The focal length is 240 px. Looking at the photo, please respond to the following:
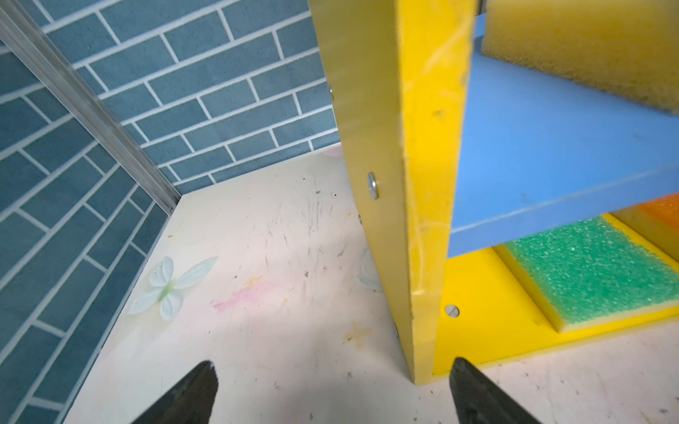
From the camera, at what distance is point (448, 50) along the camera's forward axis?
1.51 inches

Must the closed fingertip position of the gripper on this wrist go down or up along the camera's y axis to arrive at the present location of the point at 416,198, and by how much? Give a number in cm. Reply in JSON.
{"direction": "up", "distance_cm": 5.8}

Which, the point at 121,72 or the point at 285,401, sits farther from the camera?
the point at 121,72

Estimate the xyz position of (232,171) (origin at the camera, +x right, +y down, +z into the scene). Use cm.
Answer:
(-20.5, -11.6, 49.7)

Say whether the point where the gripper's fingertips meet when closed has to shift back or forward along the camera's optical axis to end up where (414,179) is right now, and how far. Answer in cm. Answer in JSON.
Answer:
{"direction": "back", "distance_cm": 4.1}

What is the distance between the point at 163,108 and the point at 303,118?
0.772 feet

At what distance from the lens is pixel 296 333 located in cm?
21.9

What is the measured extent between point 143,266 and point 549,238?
555 millimetres

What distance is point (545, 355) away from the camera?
16.0 centimetres

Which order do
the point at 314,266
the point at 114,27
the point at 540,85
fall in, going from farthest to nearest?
the point at 114,27
the point at 314,266
the point at 540,85

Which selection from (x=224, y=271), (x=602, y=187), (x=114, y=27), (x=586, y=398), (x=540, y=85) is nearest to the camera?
(x=602, y=187)

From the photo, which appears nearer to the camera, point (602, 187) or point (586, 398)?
point (602, 187)

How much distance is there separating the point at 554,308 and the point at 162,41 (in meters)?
0.532

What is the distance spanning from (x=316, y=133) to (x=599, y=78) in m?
0.411

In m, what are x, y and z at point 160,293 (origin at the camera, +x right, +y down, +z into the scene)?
(-0.220, 0.074, 0.308)

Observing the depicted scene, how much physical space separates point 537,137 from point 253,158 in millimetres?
473

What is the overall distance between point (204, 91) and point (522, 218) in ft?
1.549

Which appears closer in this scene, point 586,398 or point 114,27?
point 586,398

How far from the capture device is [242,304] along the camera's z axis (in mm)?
259

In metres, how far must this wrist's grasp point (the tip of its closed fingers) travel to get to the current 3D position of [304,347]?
0.125

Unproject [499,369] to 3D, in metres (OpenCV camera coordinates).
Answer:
(0.115, 0.087, 0.161)

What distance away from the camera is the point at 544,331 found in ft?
0.515

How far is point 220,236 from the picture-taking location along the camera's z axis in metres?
0.353

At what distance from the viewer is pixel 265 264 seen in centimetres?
28.8

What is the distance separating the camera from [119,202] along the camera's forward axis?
0.407 metres

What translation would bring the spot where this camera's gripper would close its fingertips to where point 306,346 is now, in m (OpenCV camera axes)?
(-0.020, 0.043, 0.115)

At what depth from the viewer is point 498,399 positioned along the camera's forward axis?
69mm
